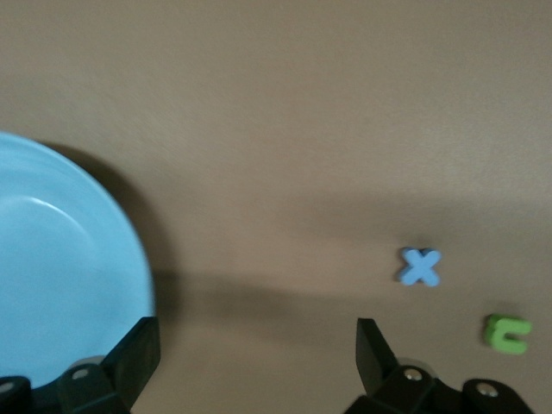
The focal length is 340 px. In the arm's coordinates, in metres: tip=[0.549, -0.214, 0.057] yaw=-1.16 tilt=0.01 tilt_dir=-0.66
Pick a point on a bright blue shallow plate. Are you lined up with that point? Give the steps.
Bright blue shallow plate: pixel (75, 278)
Spot straight below the gripper: (263, 294)
Offset right in the picture ≈ -0.124 m
Offset up in the picture ≈ 0.015 m
Picture right, in the arm's axes = (cos(yaw), sin(yaw)) = (cos(-1.16), sin(-1.16)) = (0.399, -0.917)
Picture up, in the arm's axes = (-sin(yaw), cos(yaw)) = (0.917, 0.399)
Move = offset right × picture right + offset up × picture up = -0.124 × (0.399, -0.917) + 0.015 × (0.917, 0.399) = (-0.036, 0.120) m
New position = tip + move = (0.549, -0.214) + (-0.036, 0.120) = (0.513, -0.094) m
Distance to move = √((-0.036)² + 0.120²) = 0.125 m
Lined up (within 0.02 m)? 0.125 ≥ 0.02, so no
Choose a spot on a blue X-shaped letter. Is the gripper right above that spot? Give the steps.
Blue X-shaped letter: pixel (420, 262)
Spot straight below the gripper: (263, 294)
Offset right in the picture ≈ 0.104 m
Offset up in the picture ≈ 0.022 m
Picture right, in the arm's axes = (cos(yaw), sin(yaw)) = (cos(-1.16), sin(-1.16)) = (0.399, -0.917)
Picture up, in the arm's axes = (-sin(yaw), cos(yaw)) = (0.917, 0.399)
Move = offset right × picture right + offset up × picture up = 0.104 × (0.399, -0.917) + 0.022 × (0.917, 0.399) = (0.062, -0.087) m
New position = tip + move = (0.549, -0.214) + (0.062, -0.087) = (0.611, -0.301) m
Distance to move = √(0.062² + (-0.087)²) = 0.107 m
Lined up (within 0.02 m)? 0.107 ≥ 0.02, so no
